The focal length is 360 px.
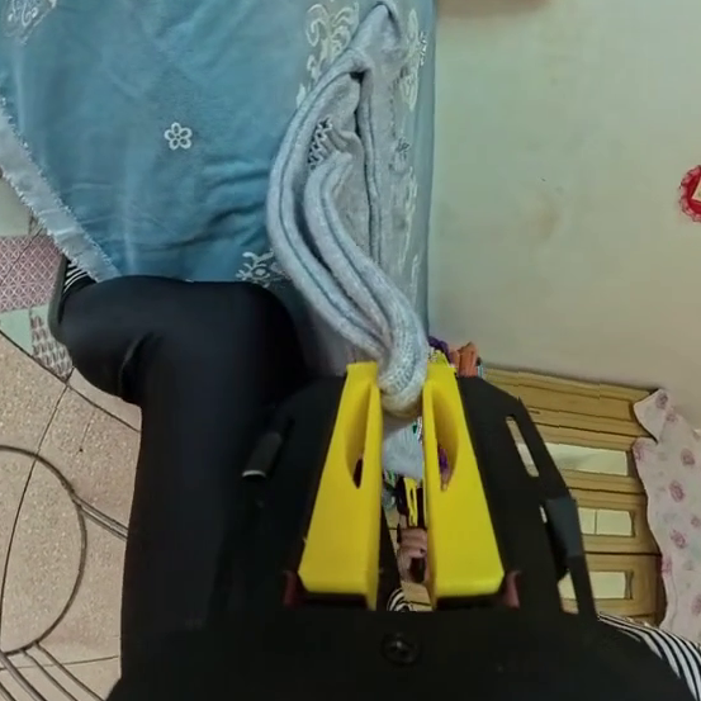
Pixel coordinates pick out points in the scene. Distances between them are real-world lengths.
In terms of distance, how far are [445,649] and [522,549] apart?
0.092ft

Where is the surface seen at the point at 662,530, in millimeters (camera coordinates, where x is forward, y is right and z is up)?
(970, 1274, -741)

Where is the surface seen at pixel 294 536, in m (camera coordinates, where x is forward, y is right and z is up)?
(0.068, -0.013, -0.039)

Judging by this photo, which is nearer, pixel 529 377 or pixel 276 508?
pixel 276 508

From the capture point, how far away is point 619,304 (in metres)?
1.066

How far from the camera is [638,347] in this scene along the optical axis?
47.29 inches

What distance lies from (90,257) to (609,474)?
179.3 centimetres

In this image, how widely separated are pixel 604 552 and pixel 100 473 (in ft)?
5.561

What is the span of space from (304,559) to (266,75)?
0.221 meters

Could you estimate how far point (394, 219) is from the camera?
500 mm

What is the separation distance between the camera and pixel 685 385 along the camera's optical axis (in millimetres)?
1270

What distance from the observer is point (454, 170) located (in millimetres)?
893

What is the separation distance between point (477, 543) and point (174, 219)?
25.4 centimetres

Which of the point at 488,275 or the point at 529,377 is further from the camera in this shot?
the point at 529,377

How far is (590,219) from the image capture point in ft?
2.820

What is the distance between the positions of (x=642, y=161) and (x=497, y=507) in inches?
42.04

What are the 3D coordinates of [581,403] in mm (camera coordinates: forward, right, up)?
(1416, 1073, -240)

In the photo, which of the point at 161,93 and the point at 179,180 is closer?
the point at 161,93

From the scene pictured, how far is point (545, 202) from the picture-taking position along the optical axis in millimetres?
876

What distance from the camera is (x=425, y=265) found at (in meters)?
1.147

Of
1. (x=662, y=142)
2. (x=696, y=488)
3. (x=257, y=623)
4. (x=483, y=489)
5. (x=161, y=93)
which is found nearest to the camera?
(x=257, y=623)

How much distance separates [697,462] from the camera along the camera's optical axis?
3.641ft

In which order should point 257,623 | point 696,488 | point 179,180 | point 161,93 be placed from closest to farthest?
point 257,623
point 161,93
point 179,180
point 696,488
